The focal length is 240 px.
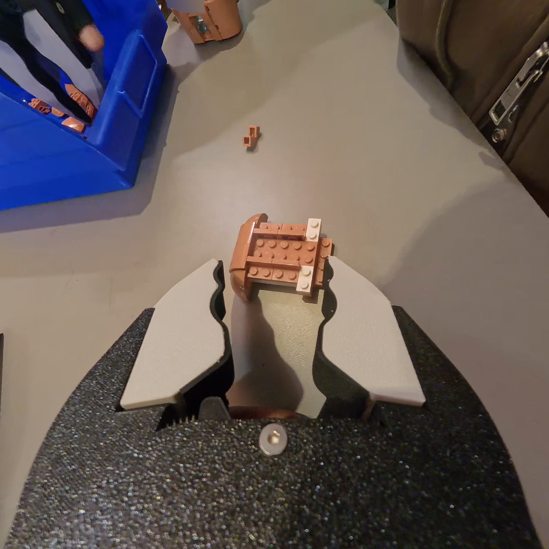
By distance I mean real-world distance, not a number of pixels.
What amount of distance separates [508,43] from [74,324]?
333mm

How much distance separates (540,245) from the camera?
5.05 inches

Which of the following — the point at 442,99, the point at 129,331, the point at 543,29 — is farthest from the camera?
the point at 442,99

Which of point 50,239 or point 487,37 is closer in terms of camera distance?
point 487,37

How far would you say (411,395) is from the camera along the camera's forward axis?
0.200ft

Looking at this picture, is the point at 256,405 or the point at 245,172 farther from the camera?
the point at 245,172

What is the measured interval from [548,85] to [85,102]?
392mm

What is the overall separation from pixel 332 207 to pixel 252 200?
0.06 metres

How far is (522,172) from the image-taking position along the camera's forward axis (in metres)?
0.14

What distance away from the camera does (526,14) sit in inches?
4.47

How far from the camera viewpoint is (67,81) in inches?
11.21

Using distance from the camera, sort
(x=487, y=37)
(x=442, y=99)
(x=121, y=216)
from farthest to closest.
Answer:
(x=121, y=216)
(x=442, y=99)
(x=487, y=37)

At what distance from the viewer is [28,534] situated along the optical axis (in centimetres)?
4.1

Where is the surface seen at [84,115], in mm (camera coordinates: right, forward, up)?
(-206, 262, 173)

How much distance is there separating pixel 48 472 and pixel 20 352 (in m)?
0.22

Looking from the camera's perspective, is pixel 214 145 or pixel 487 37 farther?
pixel 214 145

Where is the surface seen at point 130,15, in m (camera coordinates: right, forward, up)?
(-0.152, 0.255, 0.273)

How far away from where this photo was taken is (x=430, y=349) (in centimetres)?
7.3

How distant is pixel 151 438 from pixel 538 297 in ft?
0.58

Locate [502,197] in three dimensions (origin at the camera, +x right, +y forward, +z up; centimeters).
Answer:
(13.7, 14.2, 4.6)

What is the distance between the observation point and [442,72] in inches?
7.01

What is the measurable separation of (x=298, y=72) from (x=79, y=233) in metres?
0.26

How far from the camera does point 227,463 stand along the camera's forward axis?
0.151 feet
